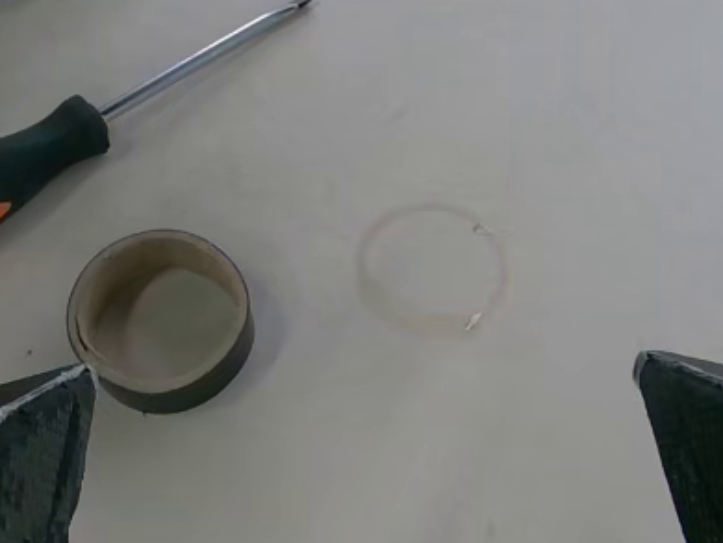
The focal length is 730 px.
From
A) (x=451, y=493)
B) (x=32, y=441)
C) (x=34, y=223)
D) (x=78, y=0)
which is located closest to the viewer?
(x=32, y=441)

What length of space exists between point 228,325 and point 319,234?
4.1cm

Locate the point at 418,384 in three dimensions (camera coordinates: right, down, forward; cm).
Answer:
(1.5, 3.1, 20.3)

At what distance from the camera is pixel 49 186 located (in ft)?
0.75

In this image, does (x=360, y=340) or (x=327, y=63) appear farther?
(x=327, y=63)

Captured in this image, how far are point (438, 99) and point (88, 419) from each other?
0.18m

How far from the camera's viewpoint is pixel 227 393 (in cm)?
19.9

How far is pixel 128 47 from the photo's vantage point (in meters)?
0.26

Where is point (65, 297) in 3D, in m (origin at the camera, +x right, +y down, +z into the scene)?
(-0.088, 0.008, 0.211)

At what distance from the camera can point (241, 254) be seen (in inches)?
8.67

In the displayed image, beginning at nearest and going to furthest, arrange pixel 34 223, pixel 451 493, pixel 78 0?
pixel 451 493 < pixel 34 223 < pixel 78 0

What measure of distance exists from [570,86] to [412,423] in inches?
5.17

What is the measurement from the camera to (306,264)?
22.0 cm

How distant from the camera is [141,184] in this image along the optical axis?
0.23 meters

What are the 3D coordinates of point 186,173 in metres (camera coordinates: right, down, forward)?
(-0.057, -0.032, 0.232)

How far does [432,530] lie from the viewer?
18.0 centimetres

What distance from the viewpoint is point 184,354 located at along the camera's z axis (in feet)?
0.66

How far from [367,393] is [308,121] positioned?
96 millimetres

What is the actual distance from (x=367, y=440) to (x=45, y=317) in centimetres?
10.0

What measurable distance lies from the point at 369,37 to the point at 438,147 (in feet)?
0.17

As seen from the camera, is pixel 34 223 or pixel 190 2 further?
pixel 190 2

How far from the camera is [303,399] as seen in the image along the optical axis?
200 millimetres
